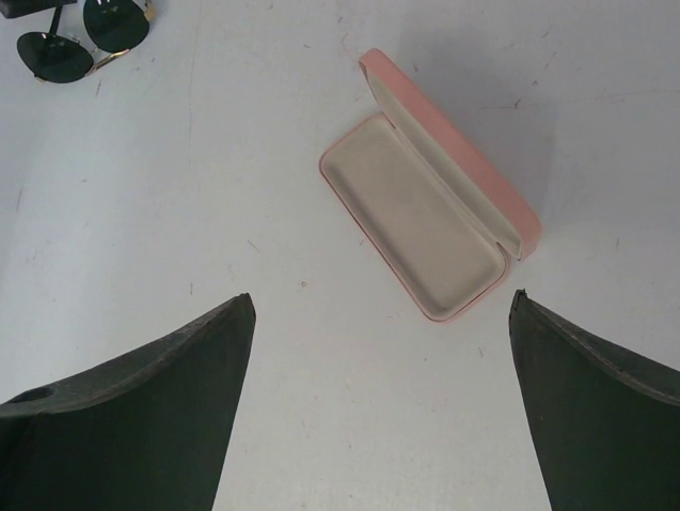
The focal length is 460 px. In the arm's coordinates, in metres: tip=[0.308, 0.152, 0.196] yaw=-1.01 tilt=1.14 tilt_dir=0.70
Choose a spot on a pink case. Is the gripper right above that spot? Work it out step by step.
Pink case: pixel (445, 218)
Going straight down, the gripper lands at: (458, 337)
Error right in the image: about -0.006 m
Error up in the image: about 0.088 m
Image right, in the arm's axes = (cos(yaw), sin(yaw)) = (cos(-1.01), sin(-1.01)) = (0.532, -0.847)
Image up, in the arm's axes = (-sin(yaw), cos(yaw)) = (0.847, 0.532)
Move = error right * image right + error up * image up = -0.006 * (0.532, -0.847) + 0.088 * (0.847, 0.532) = (0.071, 0.052) m
Target = tip + move = (0.308, 0.152) + (0.071, 0.052) = (0.379, 0.204) m
Length of the move = sqrt(0.071^2 + 0.052^2) = 0.088 m
Lined up (within 0.02 m)? 0.088 >= 0.02, so no
